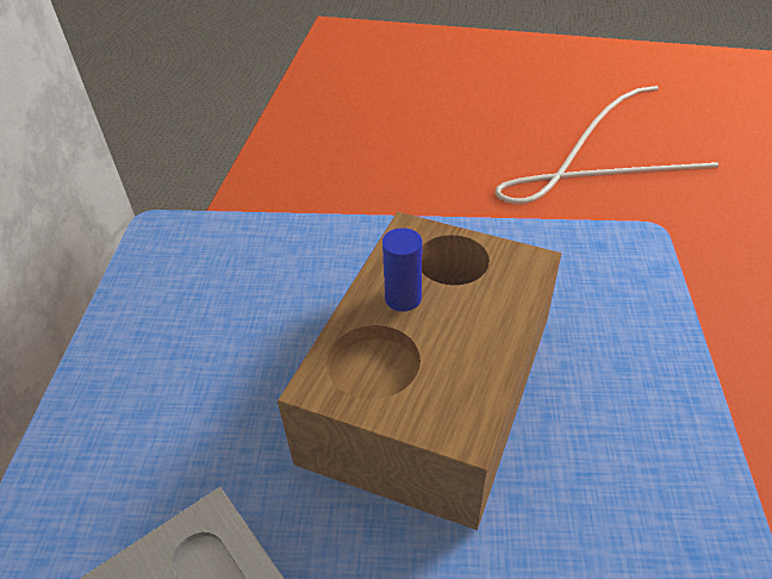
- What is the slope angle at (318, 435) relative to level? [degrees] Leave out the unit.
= 90
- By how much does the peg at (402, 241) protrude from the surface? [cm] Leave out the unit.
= 4
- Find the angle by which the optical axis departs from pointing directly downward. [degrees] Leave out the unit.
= 44
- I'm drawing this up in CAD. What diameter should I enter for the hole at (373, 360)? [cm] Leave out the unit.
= 5
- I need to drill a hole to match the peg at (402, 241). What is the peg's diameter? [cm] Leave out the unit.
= 2
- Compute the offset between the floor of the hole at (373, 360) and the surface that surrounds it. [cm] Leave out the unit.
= 1
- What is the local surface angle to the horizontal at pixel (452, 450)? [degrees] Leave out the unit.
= 1
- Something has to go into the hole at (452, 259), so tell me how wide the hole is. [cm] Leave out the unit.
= 4
